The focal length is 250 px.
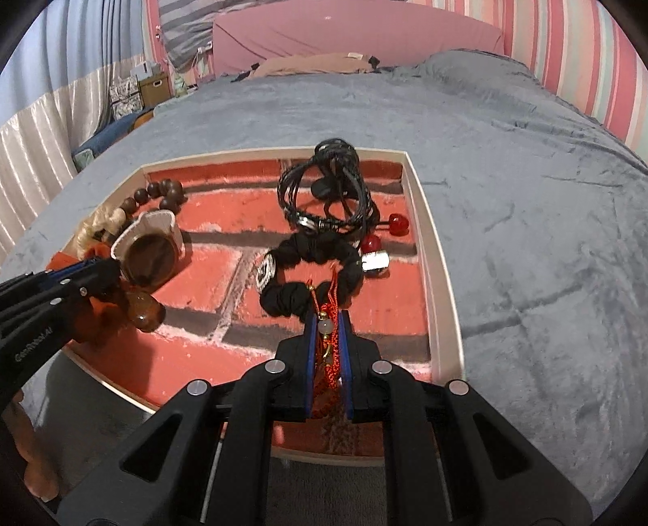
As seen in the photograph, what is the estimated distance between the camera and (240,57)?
1.199 meters

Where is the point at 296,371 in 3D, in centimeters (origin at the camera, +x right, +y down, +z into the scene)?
(-0.9, 3.7, 7.6)

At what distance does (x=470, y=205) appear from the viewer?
0.698ft

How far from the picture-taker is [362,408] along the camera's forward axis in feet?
0.205

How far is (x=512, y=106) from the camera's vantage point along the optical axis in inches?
16.95

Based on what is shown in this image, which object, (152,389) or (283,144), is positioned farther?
(283,144)

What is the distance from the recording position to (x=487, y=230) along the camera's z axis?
188 mm

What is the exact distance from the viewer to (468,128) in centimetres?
39.4

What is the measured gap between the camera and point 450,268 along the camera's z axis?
162 mm

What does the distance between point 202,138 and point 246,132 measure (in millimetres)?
95

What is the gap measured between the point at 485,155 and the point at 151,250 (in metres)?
0.427

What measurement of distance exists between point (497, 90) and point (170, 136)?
903 millimetres

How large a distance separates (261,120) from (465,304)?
0.450 metres

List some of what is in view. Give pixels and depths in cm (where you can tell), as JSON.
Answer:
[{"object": "red corded charm", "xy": [329, 364], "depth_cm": 10.6}, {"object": "black scrunchie", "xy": [312, 279]}]

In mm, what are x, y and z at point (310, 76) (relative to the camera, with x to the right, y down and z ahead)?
(-59, -806, 899)

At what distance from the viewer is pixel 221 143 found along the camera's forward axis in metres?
0.348

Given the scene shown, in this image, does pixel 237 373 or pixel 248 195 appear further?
pixel 248 195
